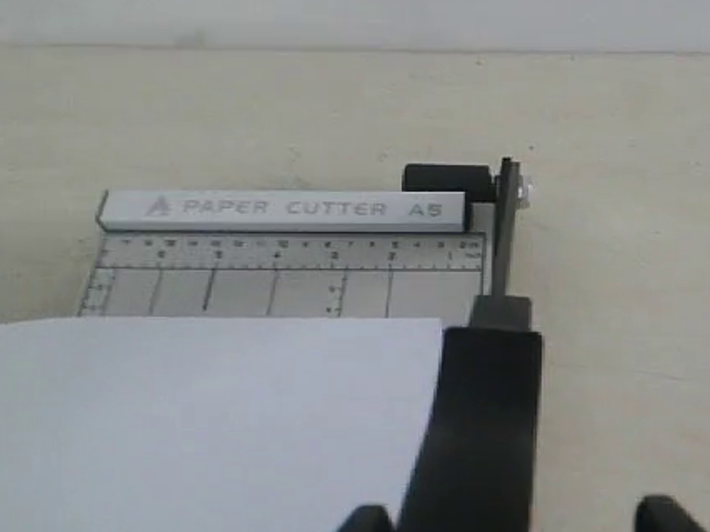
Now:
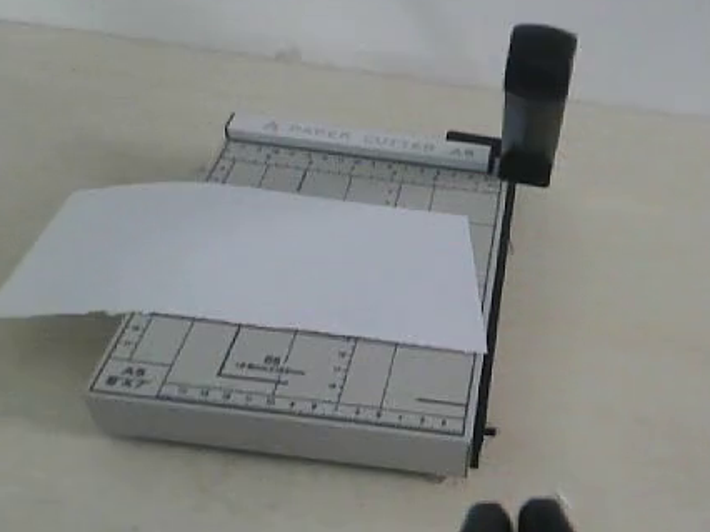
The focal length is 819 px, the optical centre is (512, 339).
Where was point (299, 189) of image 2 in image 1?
[205, 306]
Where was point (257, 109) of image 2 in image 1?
[158, 138]
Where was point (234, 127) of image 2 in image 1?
[108, 218]
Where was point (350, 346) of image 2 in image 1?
out of view
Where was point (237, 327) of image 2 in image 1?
out of view
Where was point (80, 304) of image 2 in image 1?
out of view
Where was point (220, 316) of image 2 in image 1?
out of view
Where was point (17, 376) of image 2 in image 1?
out of view
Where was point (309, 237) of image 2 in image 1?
[223, 393]
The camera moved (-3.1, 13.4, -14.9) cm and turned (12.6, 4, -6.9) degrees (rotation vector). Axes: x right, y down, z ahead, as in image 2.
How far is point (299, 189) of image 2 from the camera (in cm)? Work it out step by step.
In image 1: (205, 306)
Lens distortion: small
Corrected for the turn = (205, 306) rotated by (-12.6, -4, 6.9) degrees = (130, 447)
Disparity in y = 447 − 189 = 258 px
Pixels from centre = 447 − 339 = 108 px
Depth = (focal length × move down − pixels from centre × move ahead) / disparity = (819 × 13.4 − 108 × (-14.9)) / 258 = (10974.6 − (-1609.2)) / 258 = 12583.8 / 258 = 48.8 cm
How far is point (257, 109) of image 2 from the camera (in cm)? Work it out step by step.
In image 1: (158, 138)
Lens distortion: small
Corrected for the turn = (158, 138) rotated by (-12.6, -4, 6.9) degrees = (118, 274)
Disparity in y = 274 − 109 = 165 px
Pixels from centre = 274 − 339 = -65 px
Depth = (focal length × move down − pixels from centre × move ahead) / disparity = (819 × 13.4 − (-65) × (-14.9)) / 165 = (10974.6 − 968.5) / 165 = 10006.1 / 165 = 60.6 cm
